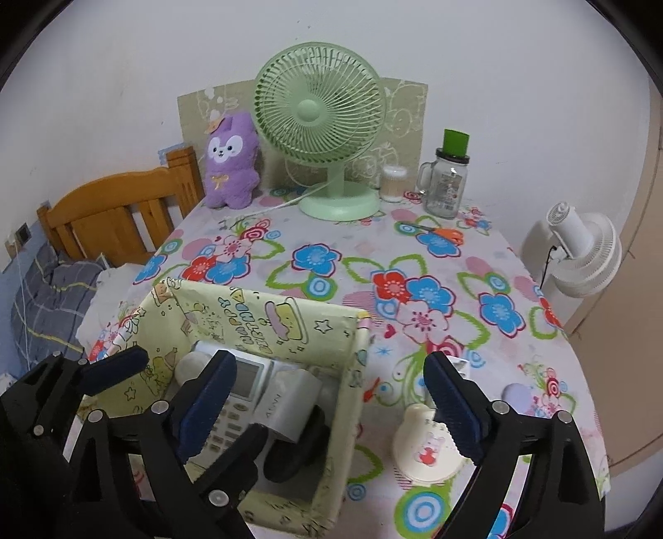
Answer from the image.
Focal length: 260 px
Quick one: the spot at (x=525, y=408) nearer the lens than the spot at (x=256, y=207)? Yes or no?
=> Yes.
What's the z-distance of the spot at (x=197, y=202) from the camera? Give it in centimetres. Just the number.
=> 58.4
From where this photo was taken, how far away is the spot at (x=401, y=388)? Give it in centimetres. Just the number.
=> 23.5
